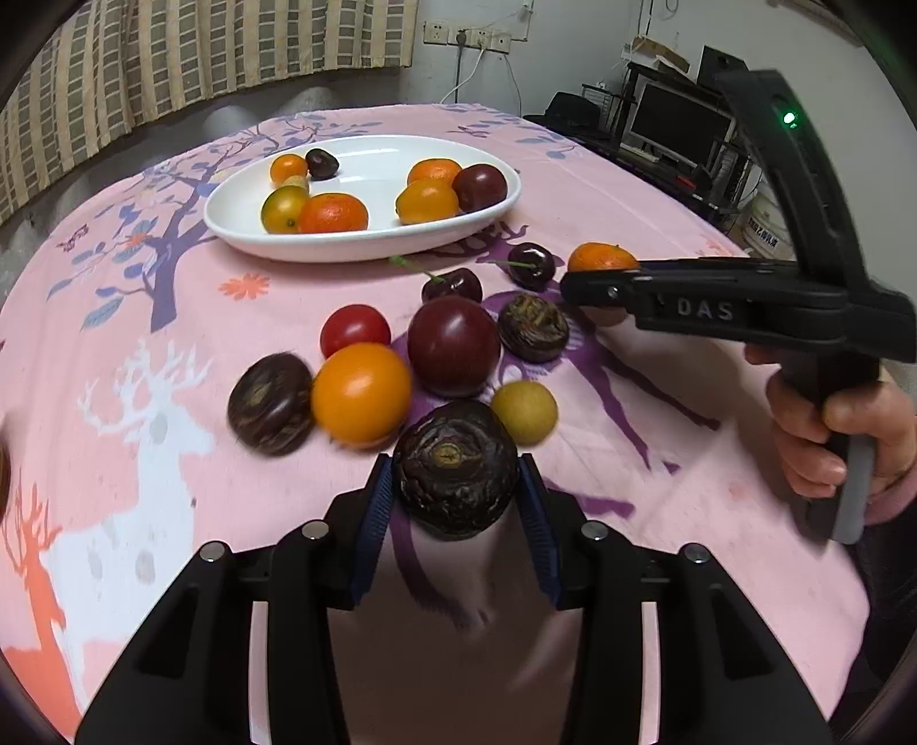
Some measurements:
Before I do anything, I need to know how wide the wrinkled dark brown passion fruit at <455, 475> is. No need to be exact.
4 centimetres.
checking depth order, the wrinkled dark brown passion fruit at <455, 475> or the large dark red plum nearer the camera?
The wrinkled dark brown passion fruit.
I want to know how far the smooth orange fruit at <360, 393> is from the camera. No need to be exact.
12 centimetres.
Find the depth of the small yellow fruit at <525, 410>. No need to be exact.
13 centimetres.
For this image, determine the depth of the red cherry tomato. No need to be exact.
14 centimetres.
